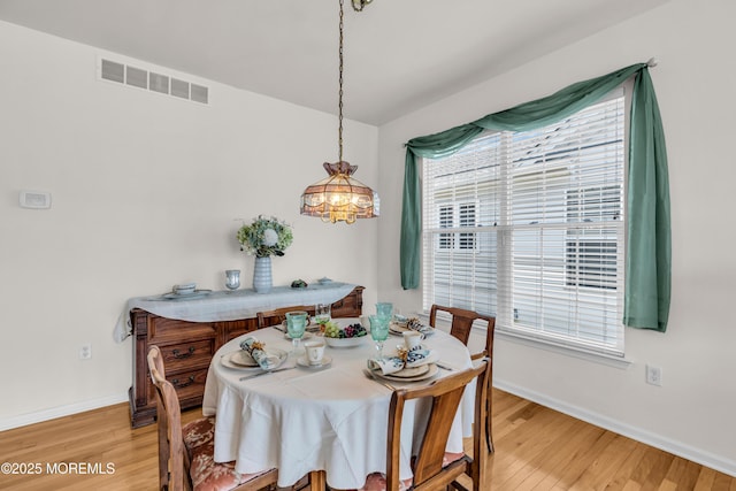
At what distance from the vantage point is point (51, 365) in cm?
263

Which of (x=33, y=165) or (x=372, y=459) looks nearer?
(x=372, y=459)

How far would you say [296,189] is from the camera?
3861 mm

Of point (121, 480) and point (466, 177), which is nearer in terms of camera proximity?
point (121, 480)

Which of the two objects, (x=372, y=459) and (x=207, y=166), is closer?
(x=372, y=459)

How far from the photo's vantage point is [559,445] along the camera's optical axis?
2285 millimetres

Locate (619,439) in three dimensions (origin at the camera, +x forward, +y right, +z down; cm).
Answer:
(235, 171, 132)

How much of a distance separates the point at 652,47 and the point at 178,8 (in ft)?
10.4

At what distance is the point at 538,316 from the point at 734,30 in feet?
7.18

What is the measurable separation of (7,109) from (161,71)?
1.11m

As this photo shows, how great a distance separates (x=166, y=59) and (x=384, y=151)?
2.49m

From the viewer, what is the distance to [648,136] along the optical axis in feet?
7.32

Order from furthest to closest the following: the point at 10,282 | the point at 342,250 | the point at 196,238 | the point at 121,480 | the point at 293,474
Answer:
the point at 342,250 → the point at 196,238 → the point at 10,282 → the point at 121,480 → the point at 293,474

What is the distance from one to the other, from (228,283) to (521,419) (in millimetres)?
2726

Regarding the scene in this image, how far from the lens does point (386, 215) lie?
4.43 m

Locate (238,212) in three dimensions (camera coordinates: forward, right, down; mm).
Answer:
(3486, -1307, -337)

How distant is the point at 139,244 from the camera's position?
296cm

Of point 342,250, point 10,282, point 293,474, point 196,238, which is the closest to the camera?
point 293,474

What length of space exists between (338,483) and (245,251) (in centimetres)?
264

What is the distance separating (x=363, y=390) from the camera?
52.2 inches

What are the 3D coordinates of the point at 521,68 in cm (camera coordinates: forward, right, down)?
(302, 134, -155)

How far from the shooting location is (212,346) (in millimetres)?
2842

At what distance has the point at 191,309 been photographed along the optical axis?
2.72 meters
